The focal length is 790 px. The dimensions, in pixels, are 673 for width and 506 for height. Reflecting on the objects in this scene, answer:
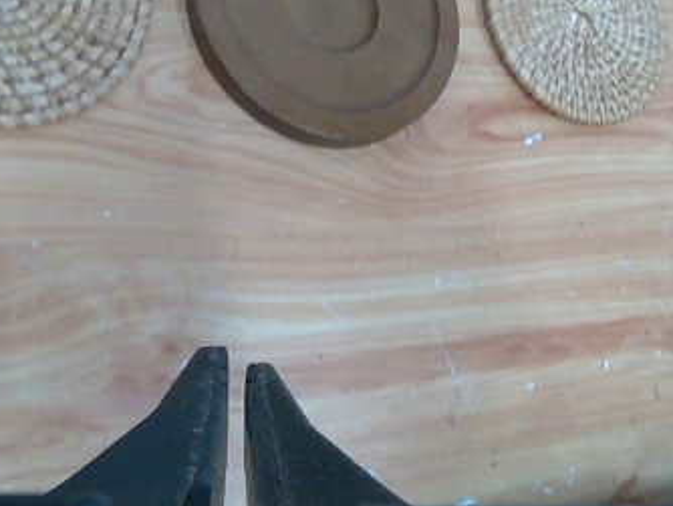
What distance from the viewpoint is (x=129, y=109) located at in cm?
26.8

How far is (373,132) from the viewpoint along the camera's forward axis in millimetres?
297

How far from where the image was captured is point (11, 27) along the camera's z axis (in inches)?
9.83

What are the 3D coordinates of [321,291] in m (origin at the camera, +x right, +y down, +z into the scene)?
(-0.006, 0.014, 0.287)

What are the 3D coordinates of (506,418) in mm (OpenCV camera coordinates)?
(65, 64, 311)

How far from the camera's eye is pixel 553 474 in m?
0.316

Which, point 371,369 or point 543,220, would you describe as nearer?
point 371,369

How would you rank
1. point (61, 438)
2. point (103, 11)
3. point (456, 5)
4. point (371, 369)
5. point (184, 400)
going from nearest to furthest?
point (184, 400)
point (61, 438)
point (103, 11)
point (371, 369)
point (456, 5)

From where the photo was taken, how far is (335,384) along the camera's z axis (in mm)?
282

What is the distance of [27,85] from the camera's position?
0.814ft

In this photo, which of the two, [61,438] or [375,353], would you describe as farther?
[375,353]

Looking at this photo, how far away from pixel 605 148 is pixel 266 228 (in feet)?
0.543

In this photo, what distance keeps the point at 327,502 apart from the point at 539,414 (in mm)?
255

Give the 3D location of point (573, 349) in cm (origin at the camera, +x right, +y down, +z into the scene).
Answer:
(9.5, 4.0, 33.1)

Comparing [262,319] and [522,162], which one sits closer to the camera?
[262,319]

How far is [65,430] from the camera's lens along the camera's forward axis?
9.38 inches

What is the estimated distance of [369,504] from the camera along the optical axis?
0.261 feet

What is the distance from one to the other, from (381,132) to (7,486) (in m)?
0.179

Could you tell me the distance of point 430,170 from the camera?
317 mm

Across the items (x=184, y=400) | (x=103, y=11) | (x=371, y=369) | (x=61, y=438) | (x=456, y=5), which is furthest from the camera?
(x=456, y=5)

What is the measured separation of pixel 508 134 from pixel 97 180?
17.2 centimetres

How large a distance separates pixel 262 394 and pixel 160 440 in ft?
0.082

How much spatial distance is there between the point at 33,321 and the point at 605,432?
22.9cm
